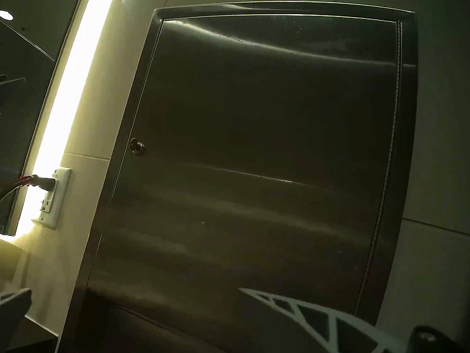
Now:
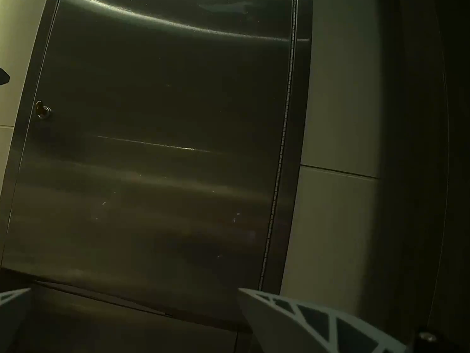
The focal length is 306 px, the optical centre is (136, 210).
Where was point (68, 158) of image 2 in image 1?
[158, 190]
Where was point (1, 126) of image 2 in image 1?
[99, 157]
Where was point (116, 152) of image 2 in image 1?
[205, 187]
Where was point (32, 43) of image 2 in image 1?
[132, 80]
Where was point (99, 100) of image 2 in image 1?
[191, 136]
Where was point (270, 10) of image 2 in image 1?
[374, 45]
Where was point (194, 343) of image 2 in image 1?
out of view
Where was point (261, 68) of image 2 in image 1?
[364, 107]
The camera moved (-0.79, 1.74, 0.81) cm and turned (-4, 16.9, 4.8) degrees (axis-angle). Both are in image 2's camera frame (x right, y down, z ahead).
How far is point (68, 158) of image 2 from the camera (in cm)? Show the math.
Same point in image 1: (158, 190)
Lens distortion: small
Corrected for the turn = (158, 190) rotated by (4, -16.9, -4.8) degrees = (64, 170)
Shift in y = 170 - 158 = 12 px
Pixels from centre = 170 - 210 = -40 px
Depth = (focal length * move down - pixels from centre * move ahead) / shift = (306 * 1.74 - (-40) * 0.81) / 12 = (532.44 - (-32.4)) / 12 = 564.84 / 12 = 47.1 cm
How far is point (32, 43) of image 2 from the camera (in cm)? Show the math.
Same point in image 1: (132, 80)
Lens distortion: too large to triangulate
Depth: about 49.9 cm
